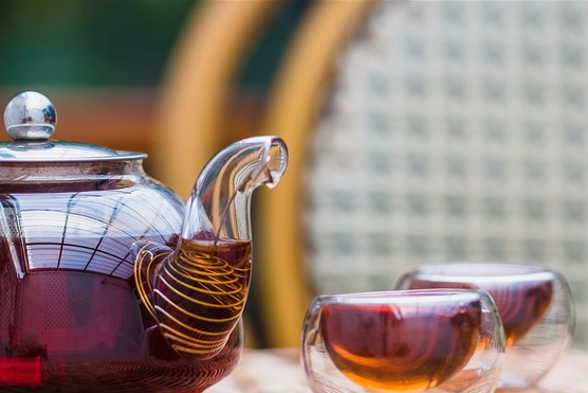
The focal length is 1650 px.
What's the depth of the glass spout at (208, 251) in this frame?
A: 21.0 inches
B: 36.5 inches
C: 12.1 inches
A
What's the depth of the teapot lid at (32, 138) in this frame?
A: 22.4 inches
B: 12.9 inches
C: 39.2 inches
A
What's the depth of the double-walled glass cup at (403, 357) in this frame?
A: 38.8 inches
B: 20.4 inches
B
